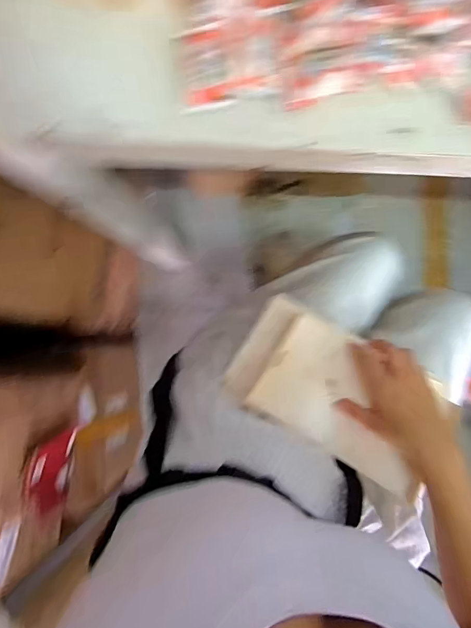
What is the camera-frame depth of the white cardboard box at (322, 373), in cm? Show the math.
Edges: (225, 372), (418, 486)
Physical size across the line of sight: about 27.2 cm
Size in the image = sqrt((418 - 225)^2 + (486 - 372)^2) = 224 px
Focal length: about 390 px
Distance = focal length * physical size / size in the image = 390 * 27.2 / 224 = 47.4 cm
